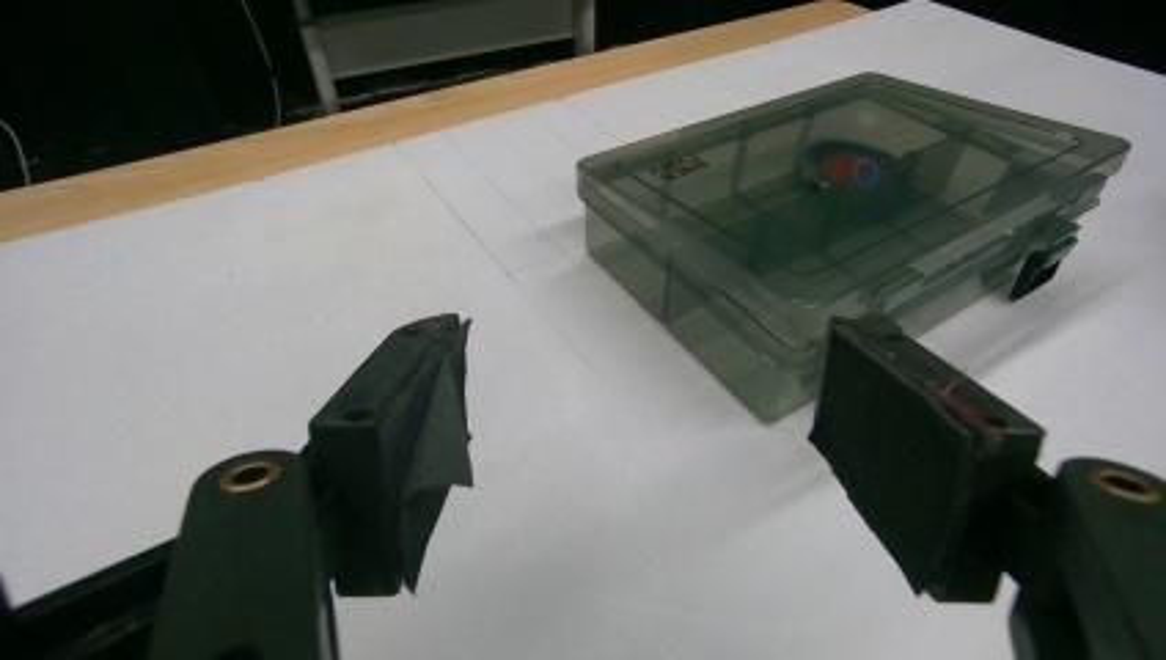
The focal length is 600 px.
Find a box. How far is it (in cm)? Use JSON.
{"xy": [875, 196], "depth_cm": 28.8}
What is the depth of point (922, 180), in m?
0.303
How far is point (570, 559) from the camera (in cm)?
18.2
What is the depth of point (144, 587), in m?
0.061
